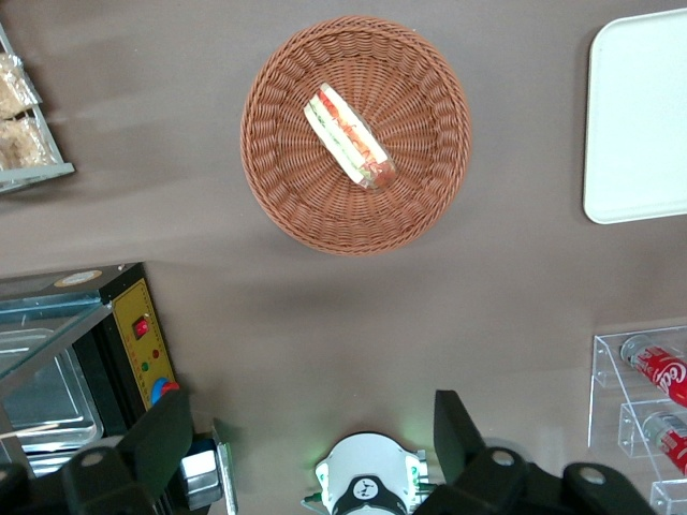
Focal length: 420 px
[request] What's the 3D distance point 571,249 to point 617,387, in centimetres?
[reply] around 26.6cm
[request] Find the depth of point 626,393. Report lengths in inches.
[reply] around 26.3in
